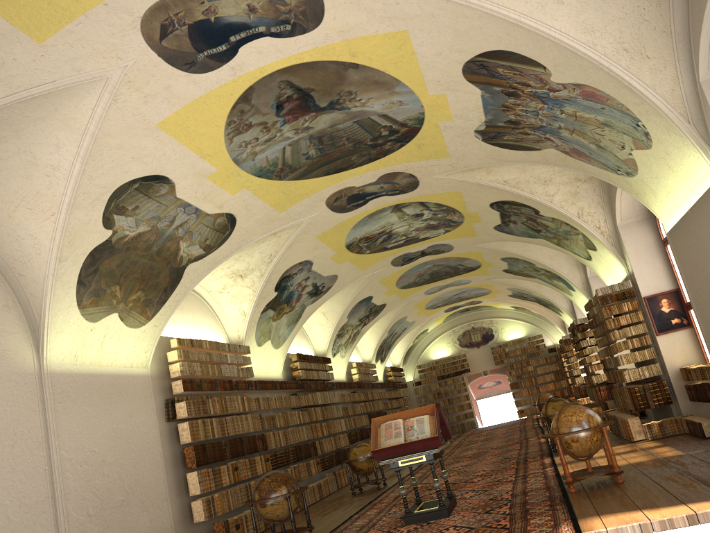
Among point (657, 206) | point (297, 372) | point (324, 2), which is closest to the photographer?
point (324, 2)

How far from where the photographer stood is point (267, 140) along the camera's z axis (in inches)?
460

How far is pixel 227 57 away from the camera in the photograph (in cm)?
905

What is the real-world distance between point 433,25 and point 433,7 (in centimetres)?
44

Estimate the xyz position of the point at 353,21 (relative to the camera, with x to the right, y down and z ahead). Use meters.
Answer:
(-0.01, -3.65, 8.75)

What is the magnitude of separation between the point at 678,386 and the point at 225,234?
11349 millimetres

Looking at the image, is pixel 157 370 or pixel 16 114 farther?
pixel 157 370

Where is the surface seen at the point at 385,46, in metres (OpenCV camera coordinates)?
(0.46, -3.55, 9.40)

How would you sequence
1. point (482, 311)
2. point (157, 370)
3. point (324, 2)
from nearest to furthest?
point (324, 2) < point (157, 370) < point (482, 311)

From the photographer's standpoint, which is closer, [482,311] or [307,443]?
[307,443]

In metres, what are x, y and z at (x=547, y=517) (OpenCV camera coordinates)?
(2.79, 3.46, 8.92)

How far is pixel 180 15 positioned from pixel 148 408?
8.52 meters

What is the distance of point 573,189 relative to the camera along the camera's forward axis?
1550cm

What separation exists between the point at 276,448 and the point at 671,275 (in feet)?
40.2

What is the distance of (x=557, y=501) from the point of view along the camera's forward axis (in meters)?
9.89

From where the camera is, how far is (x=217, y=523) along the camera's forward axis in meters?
13.2

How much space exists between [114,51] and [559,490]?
9.92m

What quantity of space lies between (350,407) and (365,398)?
280 centimetres

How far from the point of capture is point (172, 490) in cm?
1351

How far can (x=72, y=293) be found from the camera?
11142mm

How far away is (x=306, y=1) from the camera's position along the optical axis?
823cm

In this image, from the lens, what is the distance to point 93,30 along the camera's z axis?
7.70 m

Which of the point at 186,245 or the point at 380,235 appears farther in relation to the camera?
the point at 380,235
